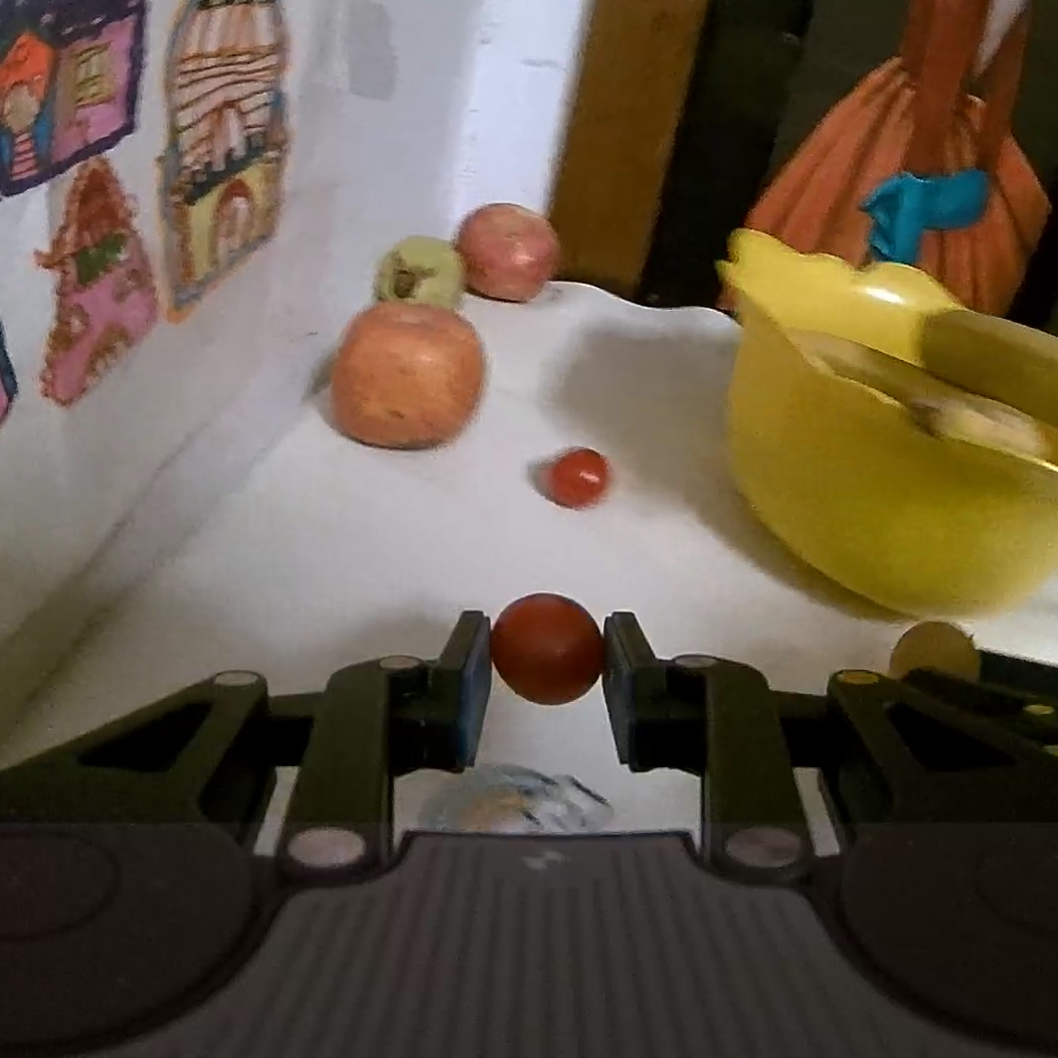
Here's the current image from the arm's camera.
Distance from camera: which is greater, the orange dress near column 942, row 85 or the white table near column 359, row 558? the orange dress
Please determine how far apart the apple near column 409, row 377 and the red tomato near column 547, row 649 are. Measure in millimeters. 167 millimeters
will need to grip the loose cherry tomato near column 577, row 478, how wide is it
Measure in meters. 0.027 meters
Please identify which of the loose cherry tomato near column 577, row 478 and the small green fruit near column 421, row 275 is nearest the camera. the loose cherry tomato
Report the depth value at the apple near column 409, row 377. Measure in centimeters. 29.2 centimeters
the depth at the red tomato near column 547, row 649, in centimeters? 15.0 centimeters
